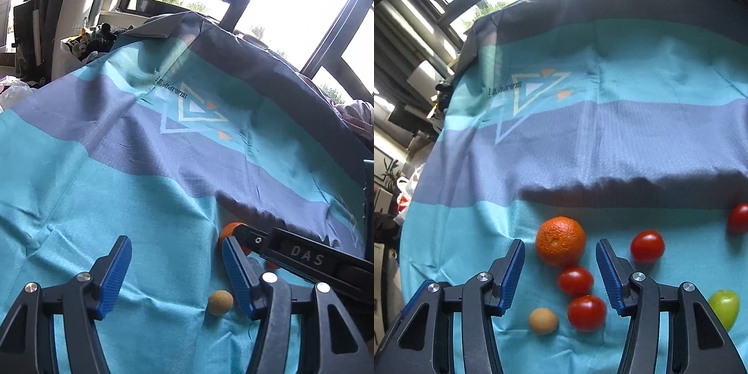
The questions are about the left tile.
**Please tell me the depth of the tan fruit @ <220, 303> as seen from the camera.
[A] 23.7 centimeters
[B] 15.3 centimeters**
B

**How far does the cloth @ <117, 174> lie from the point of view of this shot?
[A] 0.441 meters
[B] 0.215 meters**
B

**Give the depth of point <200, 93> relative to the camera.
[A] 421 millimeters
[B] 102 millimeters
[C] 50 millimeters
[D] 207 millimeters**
A

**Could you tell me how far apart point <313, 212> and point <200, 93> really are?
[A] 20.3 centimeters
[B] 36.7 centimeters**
B

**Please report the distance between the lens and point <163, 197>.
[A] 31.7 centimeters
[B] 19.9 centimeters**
B

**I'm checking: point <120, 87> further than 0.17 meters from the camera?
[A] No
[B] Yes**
B

